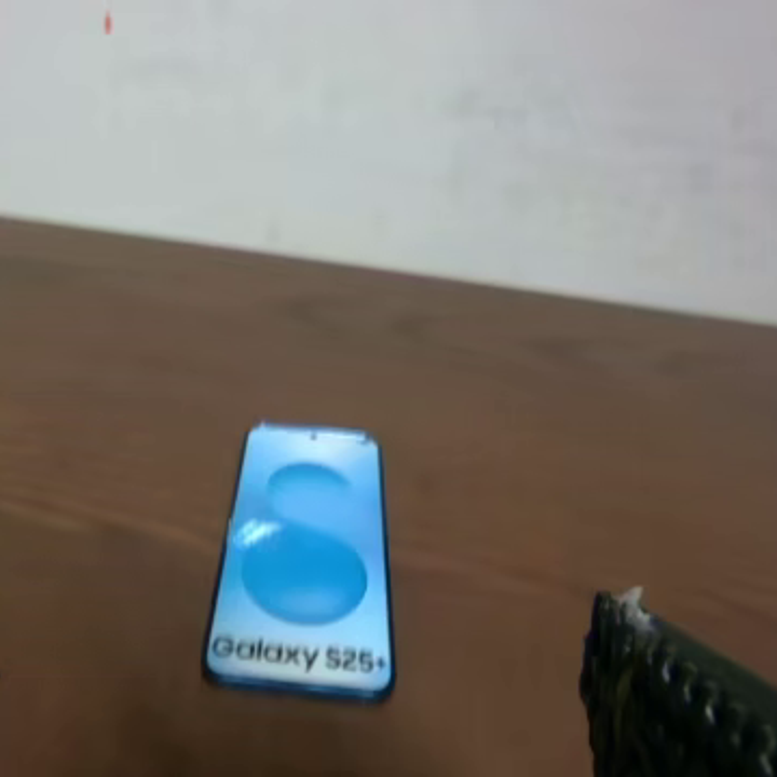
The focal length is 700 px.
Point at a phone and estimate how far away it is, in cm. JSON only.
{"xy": [298, 633], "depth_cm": 28.0}
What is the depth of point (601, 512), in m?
0.374
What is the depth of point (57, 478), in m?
0.352
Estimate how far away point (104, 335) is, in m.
0.472
